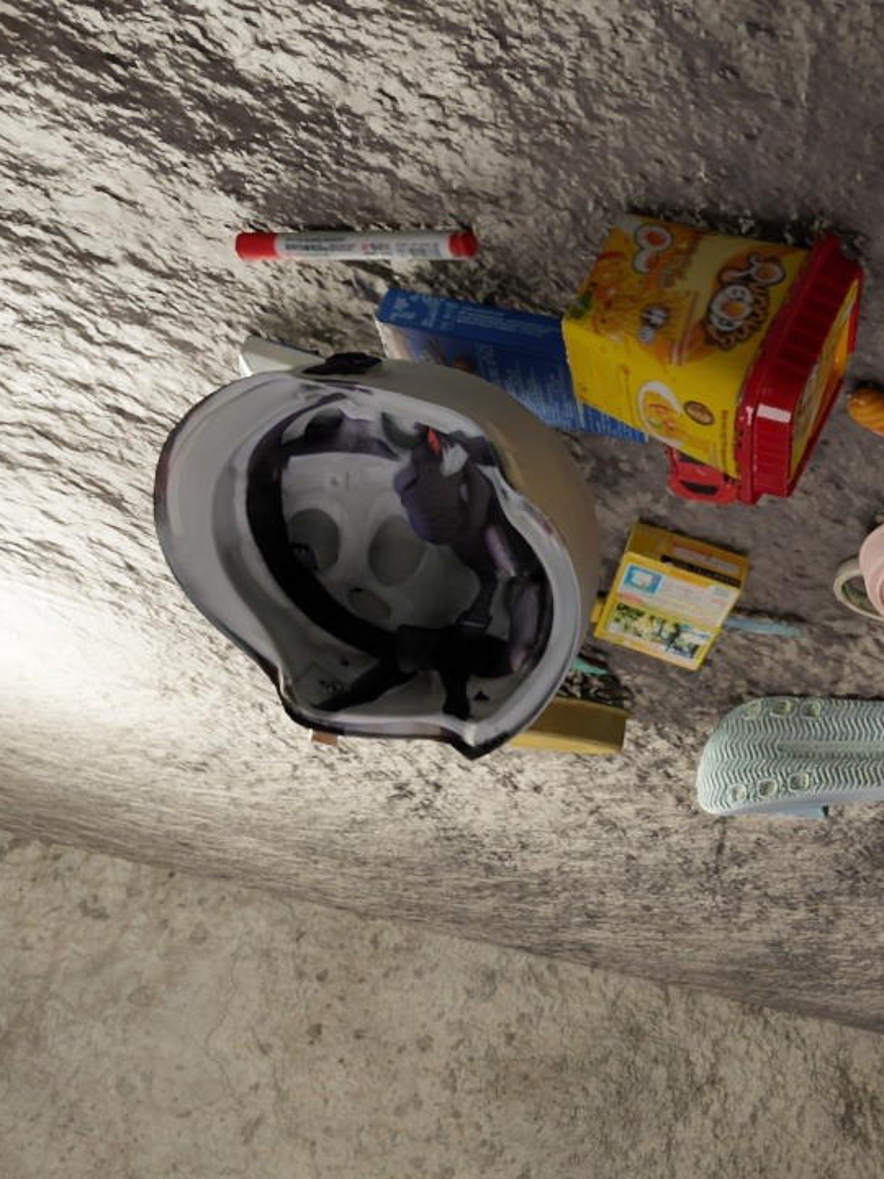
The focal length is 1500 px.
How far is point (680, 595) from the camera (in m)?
1.10
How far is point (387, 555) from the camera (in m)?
0.80
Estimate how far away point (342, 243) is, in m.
0.80
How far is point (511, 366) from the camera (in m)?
0.87
